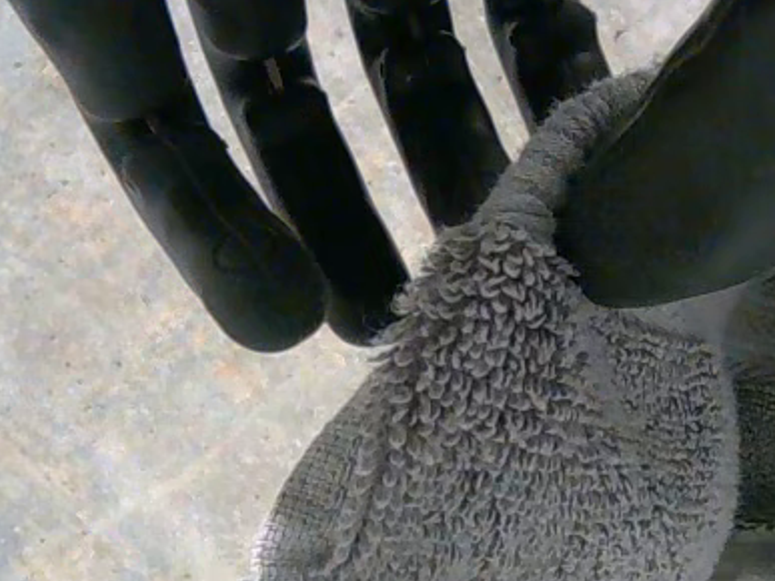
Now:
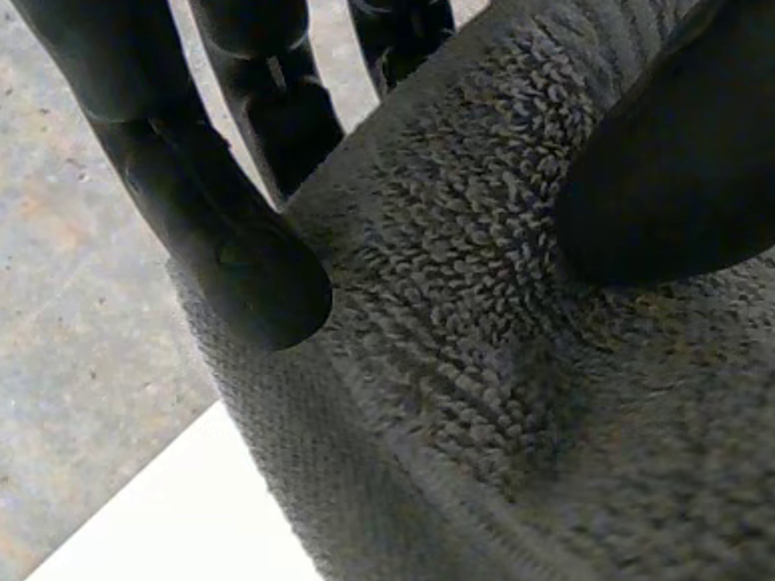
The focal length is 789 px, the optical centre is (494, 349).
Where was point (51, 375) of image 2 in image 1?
[226, 496]
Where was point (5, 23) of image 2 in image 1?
hidden
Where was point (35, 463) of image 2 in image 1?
[209, 564]
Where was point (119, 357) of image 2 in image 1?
[276, 482]
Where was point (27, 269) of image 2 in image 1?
[214, 414]
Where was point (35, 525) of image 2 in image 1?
out of view
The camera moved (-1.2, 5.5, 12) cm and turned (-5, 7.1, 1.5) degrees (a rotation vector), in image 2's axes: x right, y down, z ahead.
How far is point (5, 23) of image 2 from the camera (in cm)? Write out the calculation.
Match in image 1: hidden, so can't triangulate
Depth by eye ≈ 45.7 cm
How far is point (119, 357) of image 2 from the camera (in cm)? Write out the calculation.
Match in image 1: (276, 482)
Lens distortion: small
Without the rotation = (276, 482) rotated by (5, -7.1, -1.5) degrees = (172, 423)
Parallax in y = 423 − 357 = 66 px
Pixels from centre = 423 − 349 = 74 px
Depth = (focal length × move down − pixels from centre × move ahead) ÷ parallax = (789 × 5.5 − 74 × 12) ÷ 66 = (4339.5 − 888) ÷ 66 = 3451.5 ÷ 66 = 52.3 cm
